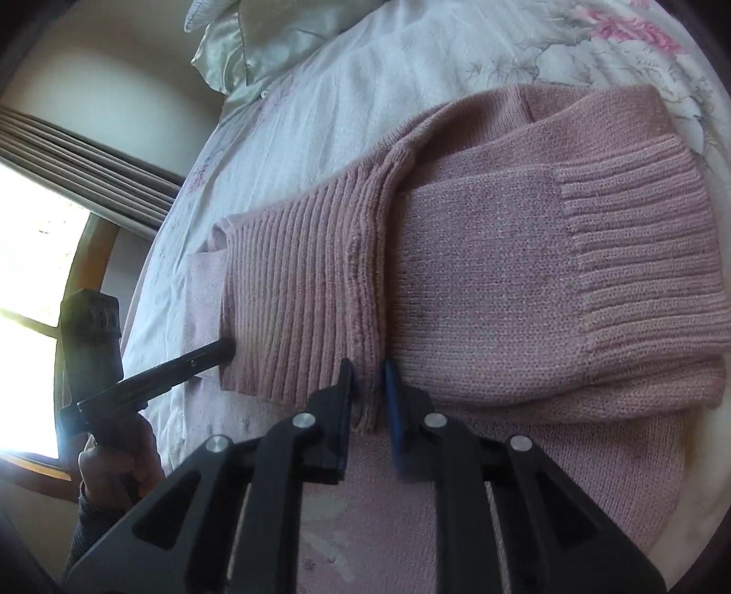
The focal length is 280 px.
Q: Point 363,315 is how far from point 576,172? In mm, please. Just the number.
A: 120
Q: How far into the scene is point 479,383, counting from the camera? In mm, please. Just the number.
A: 98
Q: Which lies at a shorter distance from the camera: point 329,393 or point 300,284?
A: point 329,393
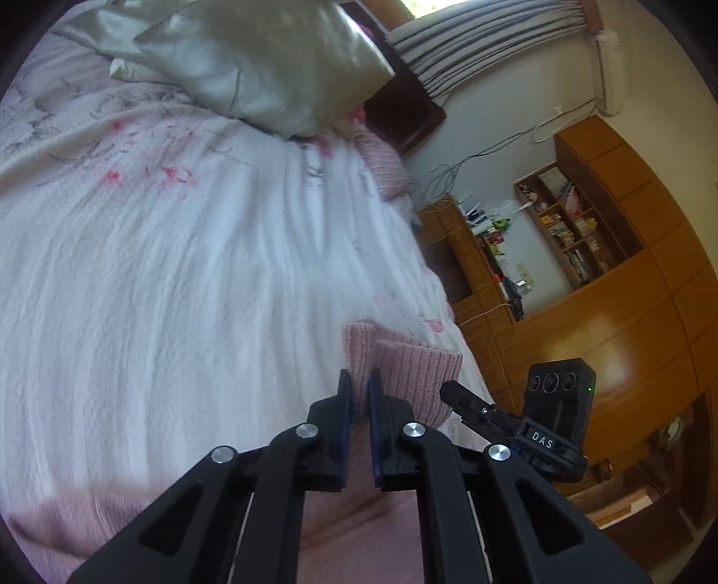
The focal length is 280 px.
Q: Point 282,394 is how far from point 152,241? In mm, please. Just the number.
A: 167
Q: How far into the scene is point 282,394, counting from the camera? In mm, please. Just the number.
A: 216
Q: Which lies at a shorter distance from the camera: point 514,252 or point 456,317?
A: point 456,317
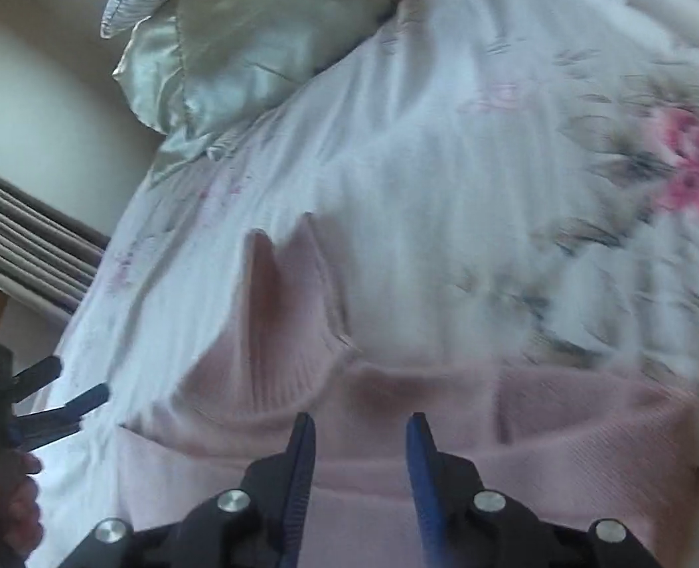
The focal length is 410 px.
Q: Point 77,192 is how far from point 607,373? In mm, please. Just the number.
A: 1781
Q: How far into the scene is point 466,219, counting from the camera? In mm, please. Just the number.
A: 246
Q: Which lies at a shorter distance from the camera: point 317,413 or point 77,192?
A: point 317,413
